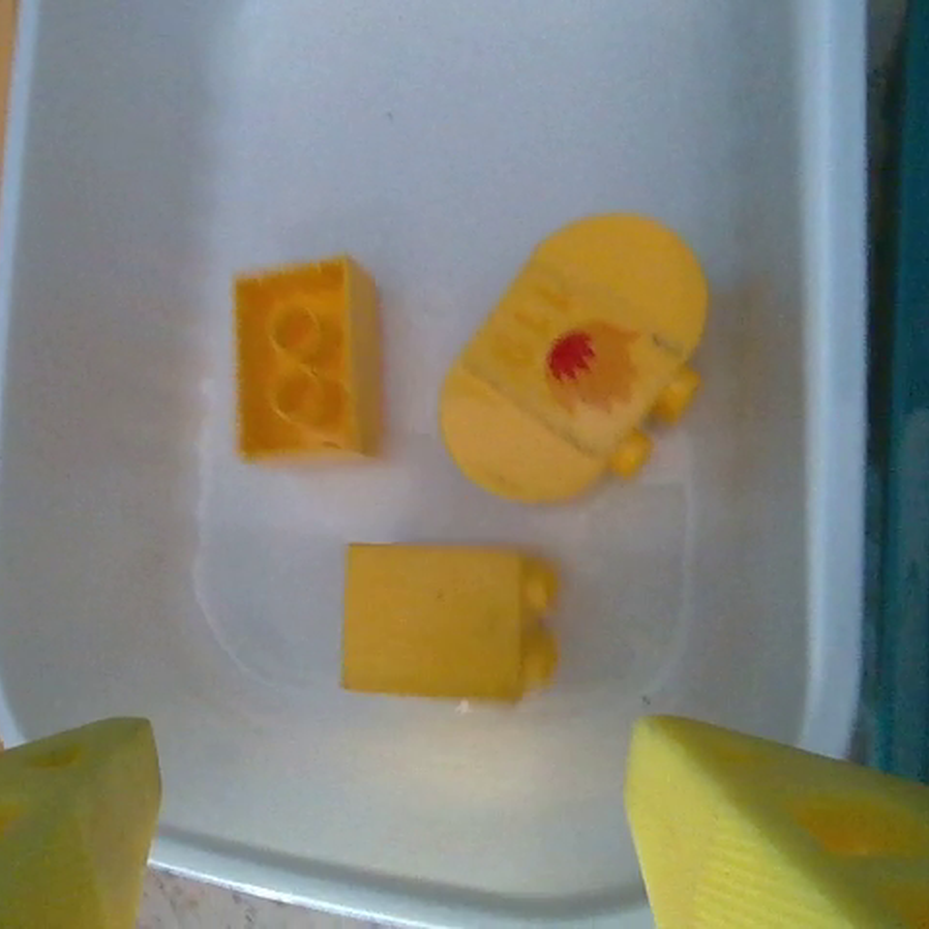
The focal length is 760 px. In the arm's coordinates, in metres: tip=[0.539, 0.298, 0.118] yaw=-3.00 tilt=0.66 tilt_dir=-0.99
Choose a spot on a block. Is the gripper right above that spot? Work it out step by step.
Block: pixel (438, 620)
Spot straight below the gripper: (488, 682)
Gap right in the picture: about -0.010 m
Gap up in the picture: about 0.013 m
Picture right, in the arm's axes = (cos(yaw), sin(yaw)) = (cos(-3.00), sin(-3.00)) = (-0.990, -0.141)
Picture up, in the arm's axes = (-sin(yaw), cos(yaw)) = (0.141, -0.990)
Move = gap right * picture right + gap up * picture up = -0.010 * (-0.990, -0.141) + 0.013 * (0.141, -0.990) = (0.012, -0.011) m
Goal = tip + move = (0.539, 0.298) + (0.012, -0.011) = (0.551, 0.287) m
Length of the move = sqrt(0.012^2 + (-0.011)^2) = 0.016 m
Lined up (within 0.02 m)? 0.016 < 0.02, so yes
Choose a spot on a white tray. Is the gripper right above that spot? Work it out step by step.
White tray: pixel (415, 175)
Spot straight below the gripper: (488, 682)
Gap right in the picture: about -0.020 m
Gap up in the picture: about 0.125 m
Picture right, in the arm's axes = (cos(yaw), sin(yaw)) = (cos(-3.00), sin(-3.00)) = (-0.990, -0.141)
Picture up, in the arm's axes = (-sin(yaw), cos(yaw)) = (0.141, -0.990)
Move = gap right * picture right + gap up * picture up = -0.020 * (-0.990, -0.141) + 0.125 * (0.141, -0.990) = (0.037, -0.121) m
Goal = tip + move = (0.539, 0.298) + (0.037, -0.121) = (0.576, 0.177) m
Length of the move = sqrt(0.037^2 + (-0.121)^2) = 0.127 m
Lined up (within 0.02 m)? 0.127 >= 0.02, so no
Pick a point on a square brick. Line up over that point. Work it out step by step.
Square brick: pixel (306, 360)
Spot straight below the gripper: (488, 682)
Gap right in the picture: about -0.042 m
Gap up in the picture: about 0.073 m
Picture right, in the arm's axes = (cos(yaw), sin(yaw)) = (cos(-3.00), sin(-3.00)) = (-0.990, -0.141)
Picture up, in the arm's axes = (-sin(yaw), cos(yaw)) = (0.141, -0.990)
Move = gap right * picture right + gap up * picture up = -0.042 * (-0.990, -0.141) + 0.073 * (0.141, -0.990) = (0.052, -0.066) m
Goal = tip + move = (0.539, 0.298) + (0.052, -0.066) = (0.591, 0.232) m
Length of the move = sqrt(0.052^2 + (-0.066)^2) = 0.084 m
Lined up to begin with (within 0.02 m)? 0.084 >= 0.02, so no
